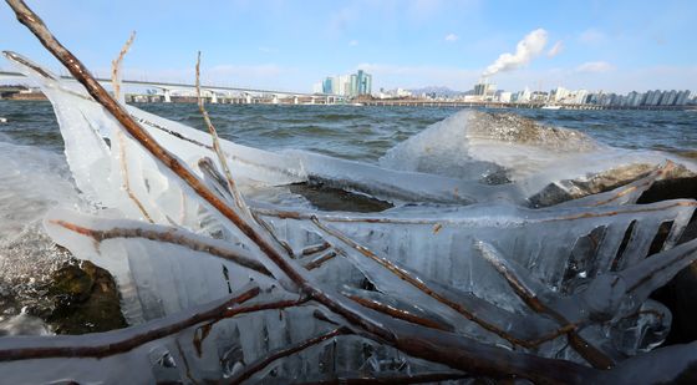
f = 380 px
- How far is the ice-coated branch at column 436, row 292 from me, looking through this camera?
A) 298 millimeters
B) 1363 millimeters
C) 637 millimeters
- C
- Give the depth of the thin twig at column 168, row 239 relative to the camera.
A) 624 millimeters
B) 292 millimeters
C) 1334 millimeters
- A
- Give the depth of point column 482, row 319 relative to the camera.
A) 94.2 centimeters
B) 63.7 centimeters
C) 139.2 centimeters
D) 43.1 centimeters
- B
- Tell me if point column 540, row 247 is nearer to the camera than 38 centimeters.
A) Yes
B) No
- B
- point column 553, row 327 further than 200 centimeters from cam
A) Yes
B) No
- B
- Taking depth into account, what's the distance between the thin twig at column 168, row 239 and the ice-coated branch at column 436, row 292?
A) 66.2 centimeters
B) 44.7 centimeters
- B
